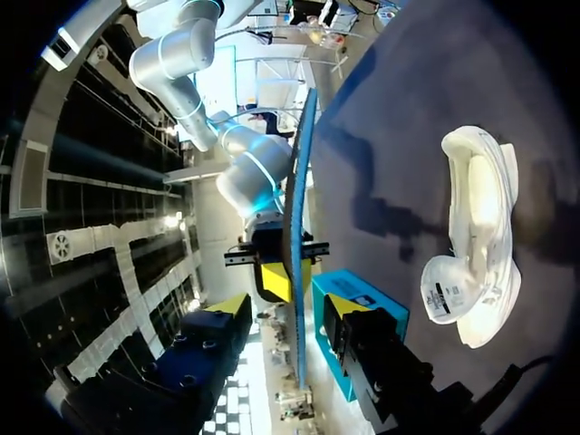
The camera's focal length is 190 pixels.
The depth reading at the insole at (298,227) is 0.4 ft.
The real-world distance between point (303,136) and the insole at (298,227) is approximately 0.2 ft.
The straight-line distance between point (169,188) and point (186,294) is 14.6 ft.
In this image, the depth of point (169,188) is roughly 21.2 ft.
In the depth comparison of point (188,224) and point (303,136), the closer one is point (303,136).
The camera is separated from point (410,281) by 1.1 ft.
